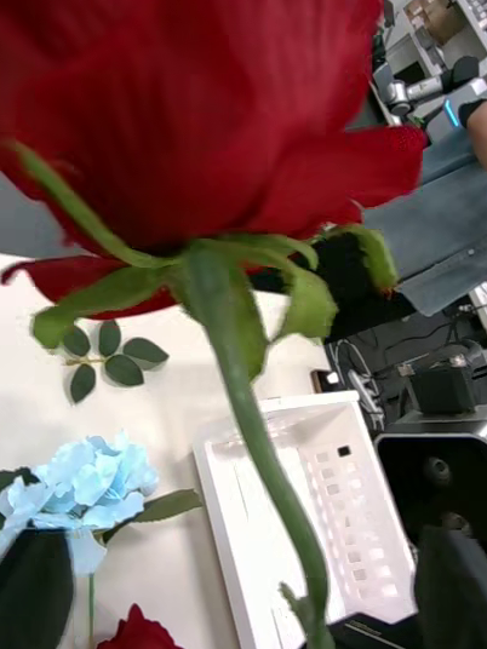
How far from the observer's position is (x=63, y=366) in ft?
1.714

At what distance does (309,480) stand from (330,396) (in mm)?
156

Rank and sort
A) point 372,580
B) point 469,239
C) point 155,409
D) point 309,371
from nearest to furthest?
point 155,409, point 372,580, point 309,371, point 469,239

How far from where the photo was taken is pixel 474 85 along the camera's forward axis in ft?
5.704

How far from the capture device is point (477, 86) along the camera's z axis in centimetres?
173.9

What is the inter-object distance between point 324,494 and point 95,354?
16.59 inches

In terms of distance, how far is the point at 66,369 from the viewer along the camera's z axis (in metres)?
0.523

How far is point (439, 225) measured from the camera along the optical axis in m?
1.024

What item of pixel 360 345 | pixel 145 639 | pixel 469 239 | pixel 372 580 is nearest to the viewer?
pixel 145 639

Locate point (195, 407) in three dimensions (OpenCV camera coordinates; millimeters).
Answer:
(-64, 111, 644)

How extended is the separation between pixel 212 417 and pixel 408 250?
2.131 feet

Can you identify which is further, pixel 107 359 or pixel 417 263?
pixel 417 263

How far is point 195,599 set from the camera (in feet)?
1.733

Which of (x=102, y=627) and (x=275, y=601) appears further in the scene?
(x=275, y=601)

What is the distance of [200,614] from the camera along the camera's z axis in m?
0.526

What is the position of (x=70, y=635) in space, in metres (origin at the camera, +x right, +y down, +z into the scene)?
(-0.152, 0.275, 0.426)

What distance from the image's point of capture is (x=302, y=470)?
744 mm

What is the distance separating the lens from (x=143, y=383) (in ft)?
1.954

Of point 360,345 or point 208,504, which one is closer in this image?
point 208,504

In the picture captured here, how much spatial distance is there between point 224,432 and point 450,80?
1.812 meters

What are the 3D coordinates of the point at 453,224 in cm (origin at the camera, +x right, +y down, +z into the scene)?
(45.4, -21.6, 101.3)

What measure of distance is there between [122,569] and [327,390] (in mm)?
525

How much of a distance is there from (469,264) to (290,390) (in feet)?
1.780
